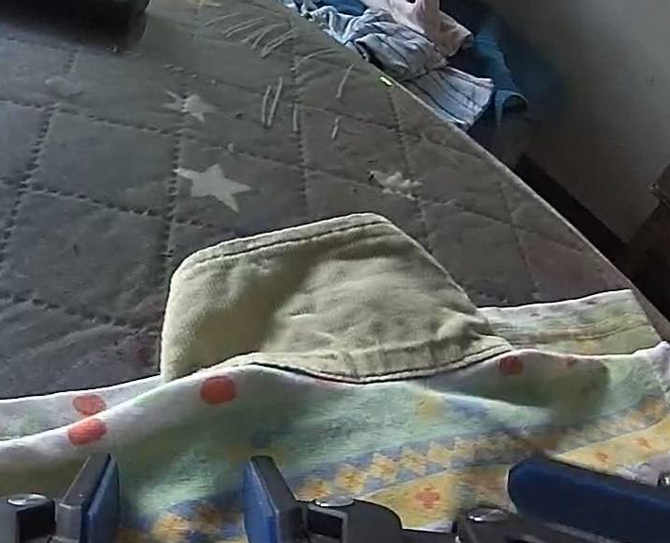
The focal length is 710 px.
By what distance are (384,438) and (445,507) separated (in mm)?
27

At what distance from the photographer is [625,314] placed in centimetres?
30.0

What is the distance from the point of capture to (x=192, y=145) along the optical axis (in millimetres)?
295

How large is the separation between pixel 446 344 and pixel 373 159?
0.128 m

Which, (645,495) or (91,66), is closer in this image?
(645,495)

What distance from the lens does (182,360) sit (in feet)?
0.658

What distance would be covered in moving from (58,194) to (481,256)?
184 millimetres

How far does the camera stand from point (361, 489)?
18.0cm

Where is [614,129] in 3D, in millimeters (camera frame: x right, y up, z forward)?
(604, 297, 1389)

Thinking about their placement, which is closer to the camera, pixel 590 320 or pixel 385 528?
pixel 385 528

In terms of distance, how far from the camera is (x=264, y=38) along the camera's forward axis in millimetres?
386

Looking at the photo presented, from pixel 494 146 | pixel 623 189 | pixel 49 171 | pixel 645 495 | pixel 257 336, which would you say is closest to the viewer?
pixel 645 495

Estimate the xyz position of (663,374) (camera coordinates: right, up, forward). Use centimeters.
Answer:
(14.2, -4.1, 27.3)

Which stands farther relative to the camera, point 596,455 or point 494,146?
point 494,146

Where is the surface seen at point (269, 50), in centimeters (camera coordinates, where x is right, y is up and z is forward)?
(-3.3, 12.3, 37.5)

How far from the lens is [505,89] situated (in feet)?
3.717

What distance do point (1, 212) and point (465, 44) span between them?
1101 millimetres

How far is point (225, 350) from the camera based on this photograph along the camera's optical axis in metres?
0.209

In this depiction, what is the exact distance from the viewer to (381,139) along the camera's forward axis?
350 millimetres

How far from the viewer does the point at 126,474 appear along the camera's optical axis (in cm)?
15.6

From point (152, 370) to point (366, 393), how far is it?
2.61 inches

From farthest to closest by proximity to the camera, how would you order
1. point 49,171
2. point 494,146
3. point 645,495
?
point 494,146
point 49,171
point 645,495

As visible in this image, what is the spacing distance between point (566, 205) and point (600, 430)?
1368 millimetres
